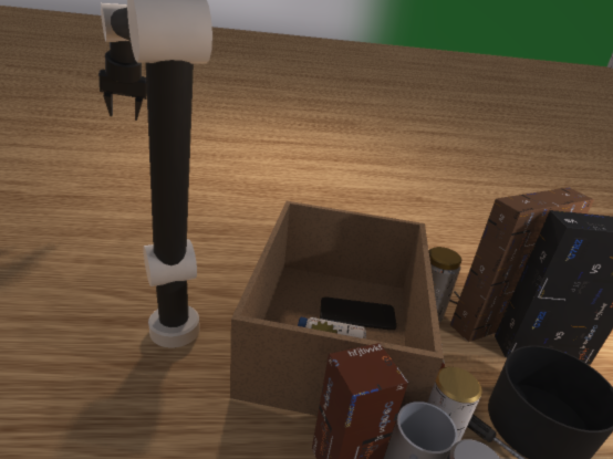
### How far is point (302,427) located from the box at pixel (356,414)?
around 0.19 meters

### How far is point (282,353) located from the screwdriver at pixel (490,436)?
around 0.35 meters

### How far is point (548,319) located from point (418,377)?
around 0.34 meters

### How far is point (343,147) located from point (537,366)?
around 1.23 meters

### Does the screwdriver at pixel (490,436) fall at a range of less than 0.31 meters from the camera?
no

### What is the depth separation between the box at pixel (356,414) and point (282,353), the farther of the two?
around 0.13 meters

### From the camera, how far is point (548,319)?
around 0.81 meters

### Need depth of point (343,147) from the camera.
around 1.84 meters

